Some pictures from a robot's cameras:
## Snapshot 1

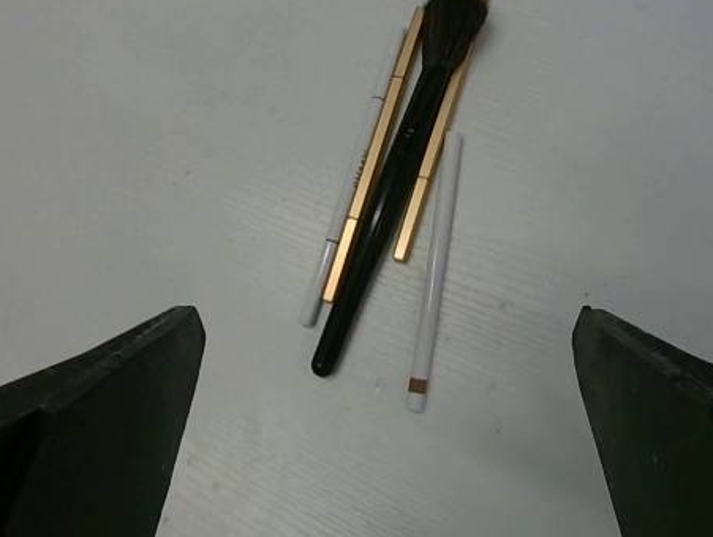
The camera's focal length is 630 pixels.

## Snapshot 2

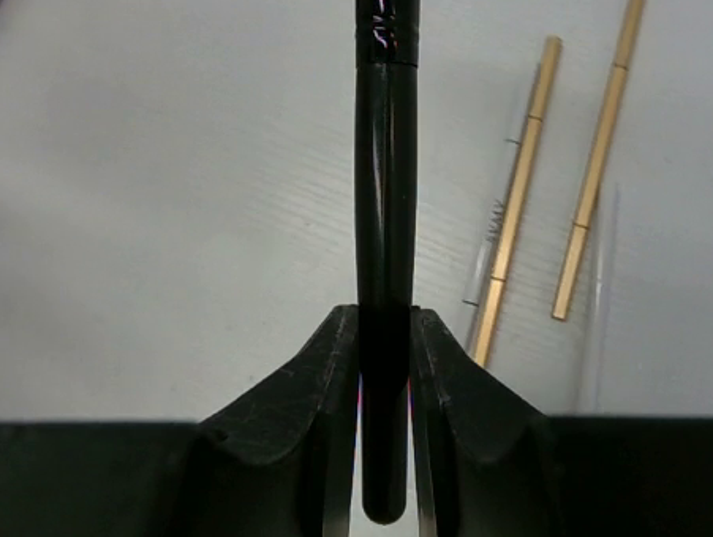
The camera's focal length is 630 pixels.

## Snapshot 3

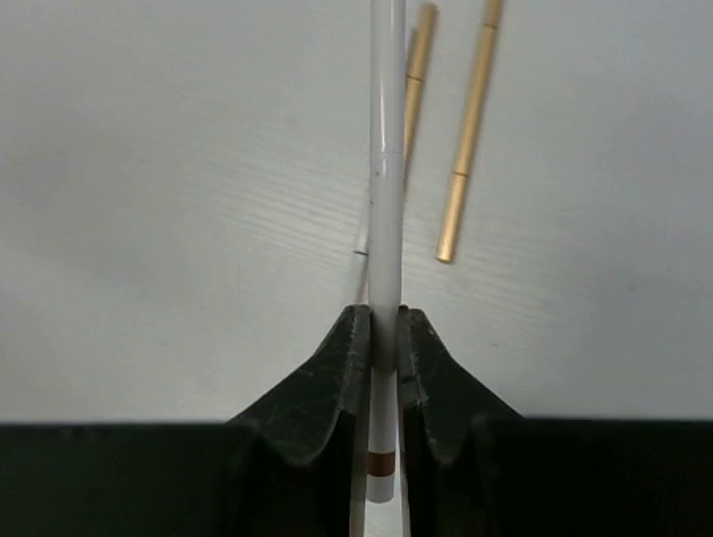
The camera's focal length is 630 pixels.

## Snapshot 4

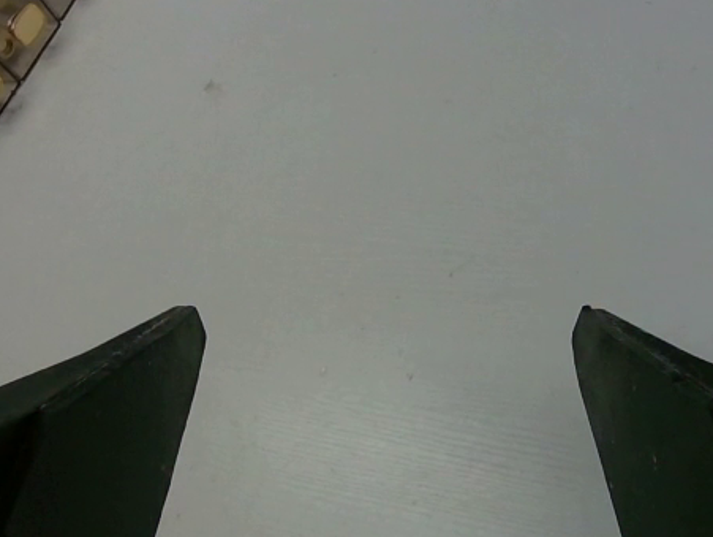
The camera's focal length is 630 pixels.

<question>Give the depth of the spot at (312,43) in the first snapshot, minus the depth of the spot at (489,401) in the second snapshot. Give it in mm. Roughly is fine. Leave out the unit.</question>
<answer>225</answer>
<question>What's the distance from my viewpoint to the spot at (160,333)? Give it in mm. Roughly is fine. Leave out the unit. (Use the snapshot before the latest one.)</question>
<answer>301</answer>
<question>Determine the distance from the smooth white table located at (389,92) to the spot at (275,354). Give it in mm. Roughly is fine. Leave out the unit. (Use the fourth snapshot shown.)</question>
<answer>212</answer>
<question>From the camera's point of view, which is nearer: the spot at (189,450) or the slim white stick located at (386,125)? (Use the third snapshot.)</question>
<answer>spot at (189,450)</answer>
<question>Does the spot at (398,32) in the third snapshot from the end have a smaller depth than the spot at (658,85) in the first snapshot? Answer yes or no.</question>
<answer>yes</answer>
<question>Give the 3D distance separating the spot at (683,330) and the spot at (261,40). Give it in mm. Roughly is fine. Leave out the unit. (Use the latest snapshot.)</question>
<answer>396</answer>
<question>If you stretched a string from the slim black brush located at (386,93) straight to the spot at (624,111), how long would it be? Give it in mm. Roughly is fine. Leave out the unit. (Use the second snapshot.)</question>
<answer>172</answer>
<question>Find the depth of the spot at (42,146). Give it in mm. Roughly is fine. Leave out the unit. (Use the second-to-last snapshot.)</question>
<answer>330</answer>
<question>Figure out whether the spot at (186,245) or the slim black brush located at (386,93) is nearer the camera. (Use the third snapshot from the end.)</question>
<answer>slim black brush located at (386,93)</answer>
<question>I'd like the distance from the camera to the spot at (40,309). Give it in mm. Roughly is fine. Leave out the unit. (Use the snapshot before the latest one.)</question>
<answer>316</answer>
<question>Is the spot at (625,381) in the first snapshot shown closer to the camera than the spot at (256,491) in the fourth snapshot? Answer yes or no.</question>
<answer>yes</answer>
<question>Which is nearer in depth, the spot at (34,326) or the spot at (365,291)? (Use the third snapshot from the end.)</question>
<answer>spot at (365,291)</answer>
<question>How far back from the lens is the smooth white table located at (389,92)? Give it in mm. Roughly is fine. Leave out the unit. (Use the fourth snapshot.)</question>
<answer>464</answer>
